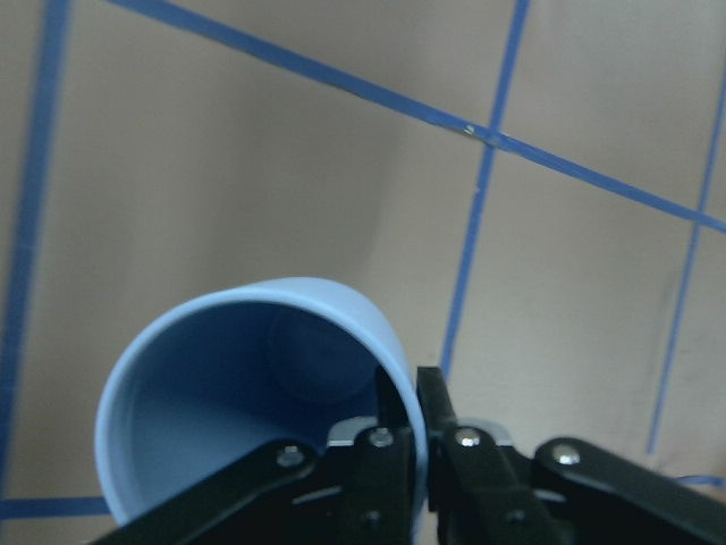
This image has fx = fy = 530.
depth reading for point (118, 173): 9.9 in
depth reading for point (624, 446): 17.9 in
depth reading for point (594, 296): 16.3 in
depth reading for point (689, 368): 19.1 in
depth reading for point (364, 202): 12.3 in
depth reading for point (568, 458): 4.1 in
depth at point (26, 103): 9.0 in
